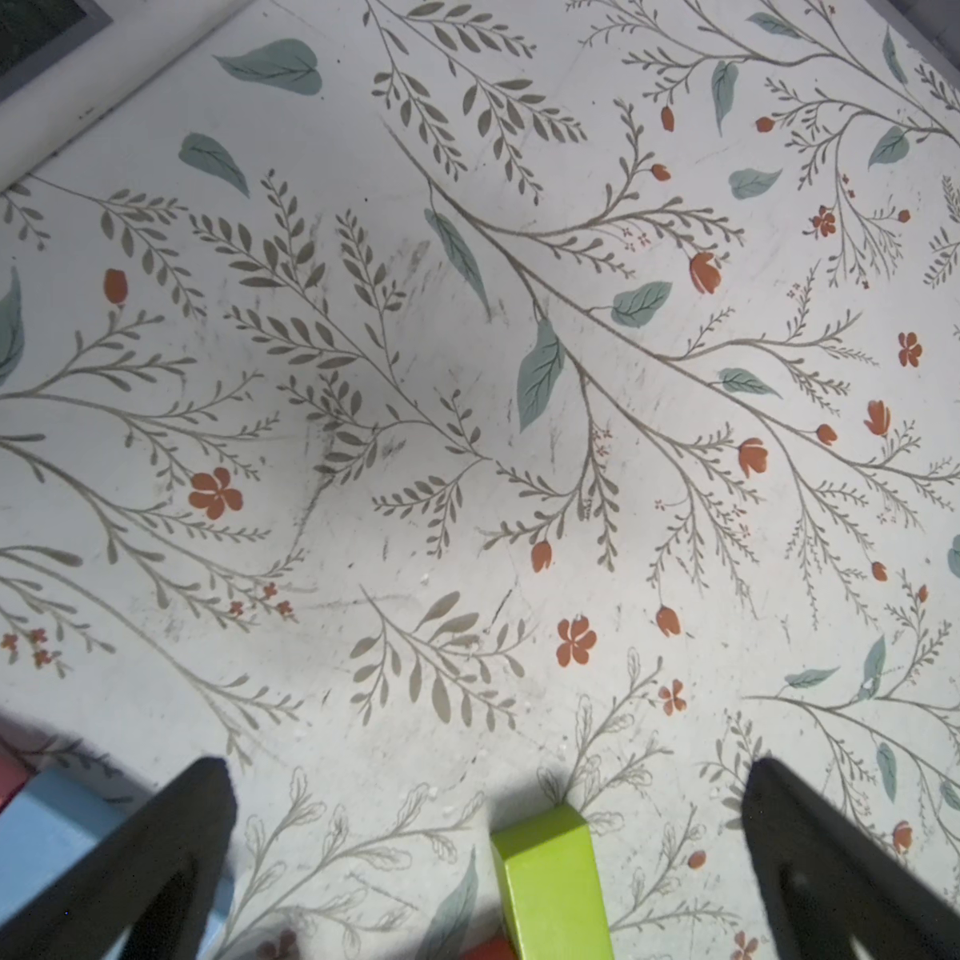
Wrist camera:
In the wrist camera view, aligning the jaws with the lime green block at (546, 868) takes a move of 0.8 inches to the right and 3.5 inches down.
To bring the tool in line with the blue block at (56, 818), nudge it left.
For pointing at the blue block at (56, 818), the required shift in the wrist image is down.
